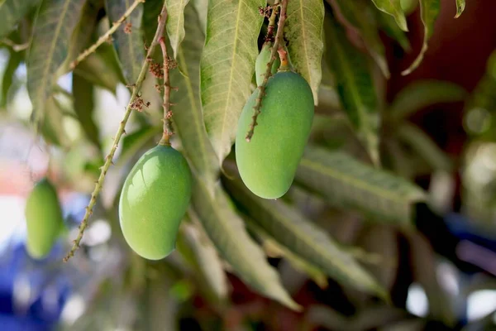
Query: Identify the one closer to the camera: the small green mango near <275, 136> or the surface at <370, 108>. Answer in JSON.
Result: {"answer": "small green mango near <275, 136>"}
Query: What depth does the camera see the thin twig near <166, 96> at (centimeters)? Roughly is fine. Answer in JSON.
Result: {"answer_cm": 71}
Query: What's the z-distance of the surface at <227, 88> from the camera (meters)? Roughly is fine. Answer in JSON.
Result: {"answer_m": 0.69}
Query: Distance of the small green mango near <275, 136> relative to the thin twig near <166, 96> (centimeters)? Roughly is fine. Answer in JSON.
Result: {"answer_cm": 11}
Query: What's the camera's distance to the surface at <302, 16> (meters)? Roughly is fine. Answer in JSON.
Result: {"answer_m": 0.68}
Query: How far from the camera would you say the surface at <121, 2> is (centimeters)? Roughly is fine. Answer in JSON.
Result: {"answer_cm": 82}
